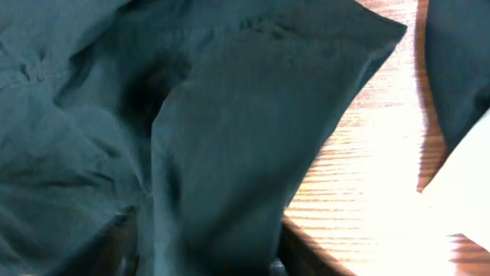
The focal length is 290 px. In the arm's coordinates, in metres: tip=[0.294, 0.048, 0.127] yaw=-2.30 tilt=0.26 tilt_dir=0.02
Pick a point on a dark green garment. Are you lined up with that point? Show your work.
Dark green garment: pixel (132, 90)
Spot straight below the gripper: (238, 118)
Offset right in the picture ≈ -0.087 m
Offset up in the picture ≈ 0.020 m
Picture right, in the arm's axes = (cos(yaw), sin(yaw)) = (cos(-2.30), sin(-2.30)) = (-0.666, -0.746)
Picture up, in the arm's axes = (-sin(yaw), cos(yaw)) = (0.746, -0.666)
Move = offset right * picture right + offset up * picture up = -0.087 * (-0.666, -0.746) + 0.020 * (0.746, -0.666) = (0.073, 0.052) m
Target = tip + move = (0.294, 0.048) + (0.073, 0.052) = (0.367, 0.100) m
Distance to move = sqrt(0.073^2 + 0.052^2) = 0.090 m
Lined up (within 0.02 m)? 0.090 >= 0.02, so no
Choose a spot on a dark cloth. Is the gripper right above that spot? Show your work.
Dark cloth: pixel (459, 18)
Spot straight below the gripper: (238, 118)
Offset right in the picture ≈ 0.133 m
Offset up in the picture ≈ 0.073 m
Picture right, in the arm's axes = (cos(yaw), sin(yaw)) = (cos(-2.30), sin(-2.30)) = (-0.666, -0.746)
Picture up, in the arm's axes = (-sin(yaw), cos(yaw)) = (0.746, -0.666)
Move = offset right * picture right + offset up * picture up = 0.133 * (-0.666, -0.746) + 0.073 * (0.746, -0.666) = (-0.034, -0.148) m
Target = tip + move = (0.294, 0.048) + (-0.034, -0.148) = (0.260, -0.100) m
Distance to move = sqrt((-0.034)^2 + (-0.148)^2) = 0.152 m
Lined up (within 0.02 m)? 0.152 >= 0.02, so no
